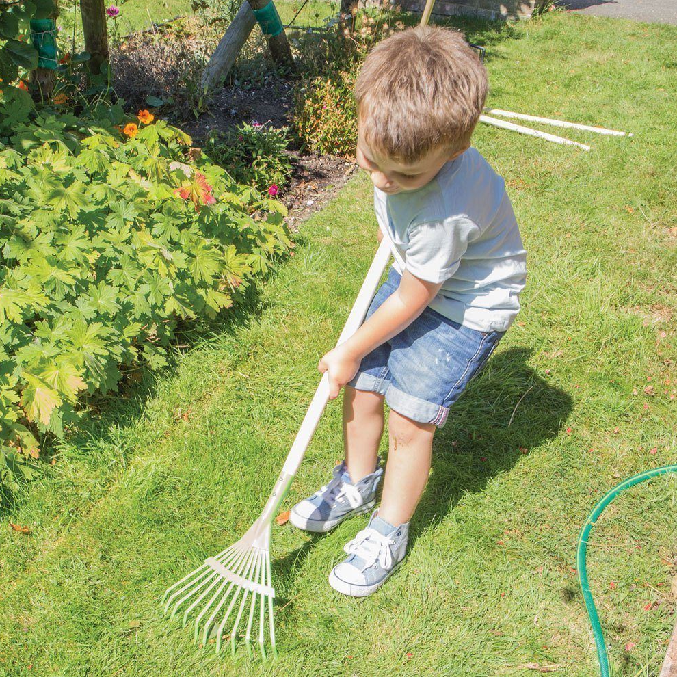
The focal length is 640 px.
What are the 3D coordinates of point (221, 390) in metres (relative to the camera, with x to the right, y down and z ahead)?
(-0.49, 0.22, 2.70)

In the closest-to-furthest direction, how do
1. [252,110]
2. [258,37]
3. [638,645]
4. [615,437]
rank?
1. [638,645]
2. [615,437]
3. [252,110]
4. [258,37]

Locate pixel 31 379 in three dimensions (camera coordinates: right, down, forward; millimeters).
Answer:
(-1042, 140, 2176)

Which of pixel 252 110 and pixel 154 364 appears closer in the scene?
pixel 154 364

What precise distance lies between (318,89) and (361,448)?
10.0ft

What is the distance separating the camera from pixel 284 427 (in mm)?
2571

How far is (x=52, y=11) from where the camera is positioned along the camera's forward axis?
326 cm

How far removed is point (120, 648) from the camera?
74.4 inches

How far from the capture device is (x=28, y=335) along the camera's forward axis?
7.49 feet

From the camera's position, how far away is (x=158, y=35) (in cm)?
584

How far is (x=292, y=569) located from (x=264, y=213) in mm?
2163

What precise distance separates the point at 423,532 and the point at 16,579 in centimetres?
134

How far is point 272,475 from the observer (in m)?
2.37

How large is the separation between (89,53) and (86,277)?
6.94ft

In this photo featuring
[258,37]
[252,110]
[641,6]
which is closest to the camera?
[252,110]

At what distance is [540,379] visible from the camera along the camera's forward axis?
2740mm

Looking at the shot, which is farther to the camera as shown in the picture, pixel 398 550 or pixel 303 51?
pixel 303 51

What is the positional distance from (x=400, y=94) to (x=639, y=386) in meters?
1.93

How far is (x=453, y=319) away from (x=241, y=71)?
13.1ft

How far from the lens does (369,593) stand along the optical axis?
79.3 inches

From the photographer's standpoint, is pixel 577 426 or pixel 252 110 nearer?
pixel 577 426

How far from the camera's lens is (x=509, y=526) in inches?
87.5

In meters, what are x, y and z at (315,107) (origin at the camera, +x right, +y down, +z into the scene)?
(-0.15, -1.54, 4.26)
